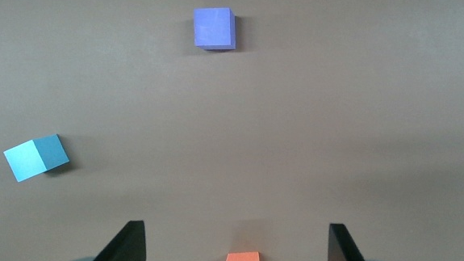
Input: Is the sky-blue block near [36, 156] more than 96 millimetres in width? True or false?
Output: false
